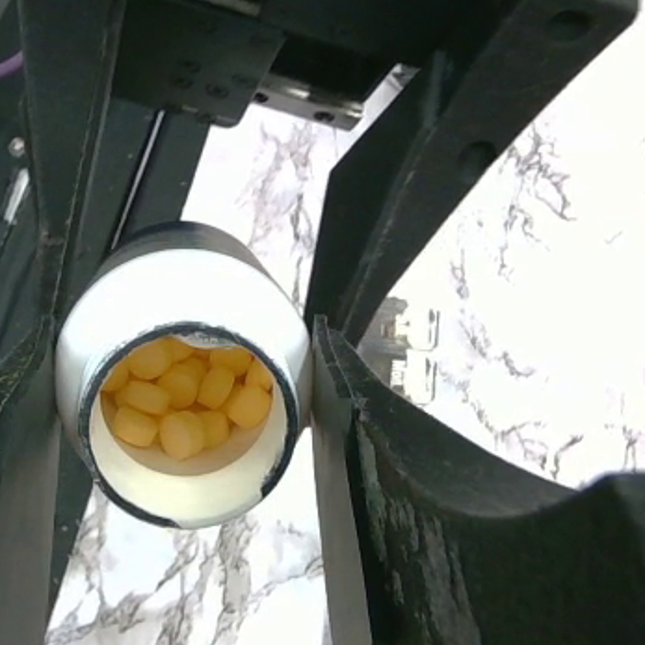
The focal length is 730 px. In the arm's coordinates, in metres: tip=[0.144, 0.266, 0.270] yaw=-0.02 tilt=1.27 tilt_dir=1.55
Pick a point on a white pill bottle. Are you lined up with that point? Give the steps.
White pill bottle: pixel (183, 281)
Spot straight below the gripper: (192, 349)
Offset right in the image ≈ 0.000 m
Offset up in the image ≈ 0.005 m
Image right, in the arm's axes = (cos(yaw), sin(yaw)) = (cos(-0.02), sin(-0.02)) = (1.000, -0.020)
Image up, in the arm's axes = (-sin(yaw), cos(yaw)) = (0.020, 1.000)
Move = offset right * image right + offset up * image up = 0.000 * (1.000, -0.020) + 0.005 * (0.020, 1.000) = (0.000, 0.005) m
Target = tip + move = (0.144, 0.266) + (0.000, 0.005) = (0.144, 0.271) m
Distance to move = sqrt(0.000^2 + 0.005^2) = 0.005 m
Lined up (within 0.02 m)? 0.005 < 0.02, so yes
